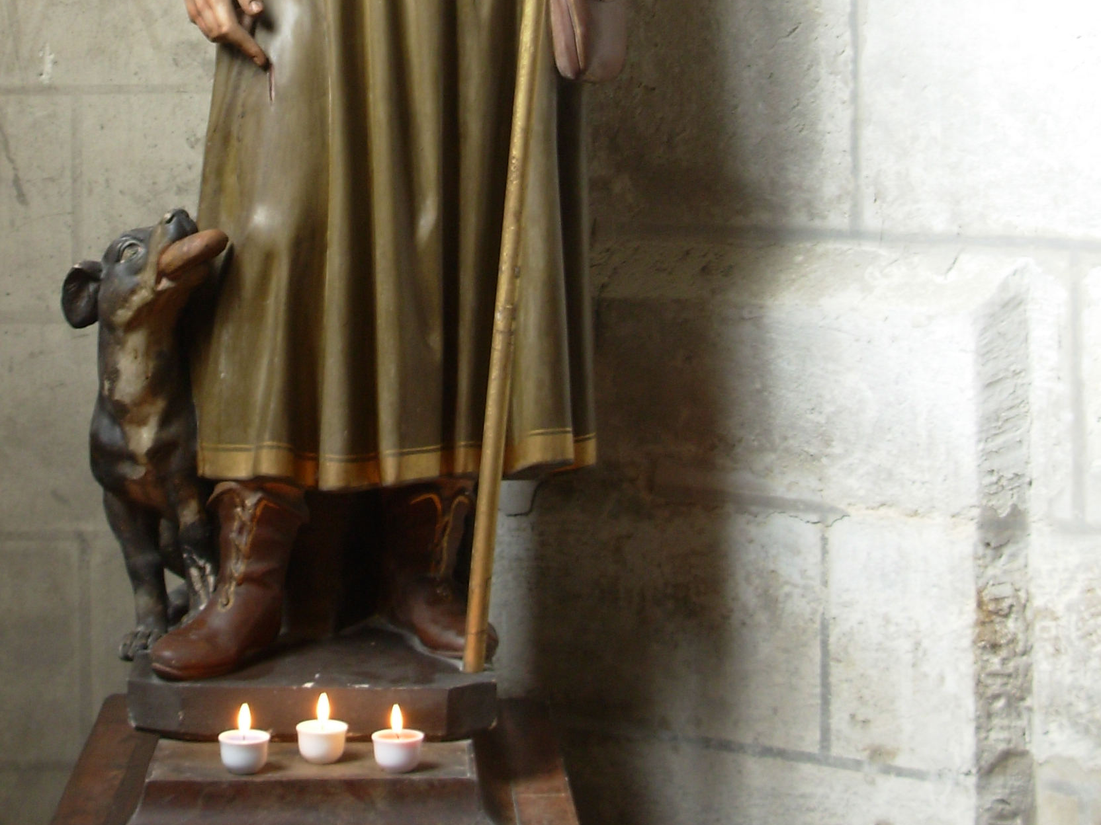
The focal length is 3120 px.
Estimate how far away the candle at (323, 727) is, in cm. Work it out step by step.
Endpoints: (323, 692), (322, 764)
Real size: about 6.6 cm
Size in pixels = sqrt((323 - 322)^2 + (764 - 692)^2) = 72 px
Depth = focal length * real size / size in pixels = 3120 * 6.6 / 72 = 286.0 cm
